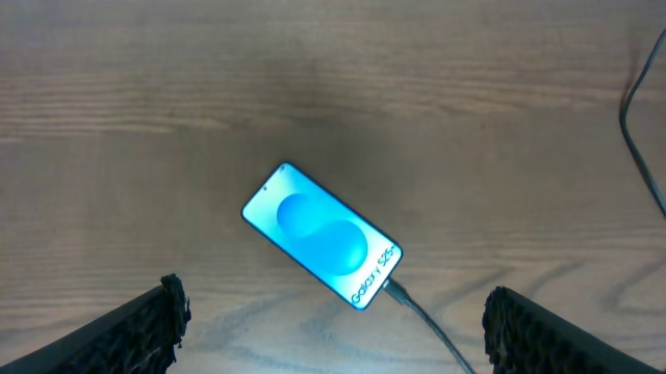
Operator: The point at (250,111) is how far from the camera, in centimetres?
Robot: around 38.0 cm
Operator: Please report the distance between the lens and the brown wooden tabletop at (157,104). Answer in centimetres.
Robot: around 37.6 cm
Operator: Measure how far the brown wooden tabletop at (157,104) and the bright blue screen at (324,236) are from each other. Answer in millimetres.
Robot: around 239 mm
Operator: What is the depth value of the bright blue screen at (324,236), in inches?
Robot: around 13.3 in
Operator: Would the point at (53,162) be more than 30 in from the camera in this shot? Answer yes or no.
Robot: no
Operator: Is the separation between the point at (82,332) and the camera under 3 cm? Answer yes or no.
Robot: no
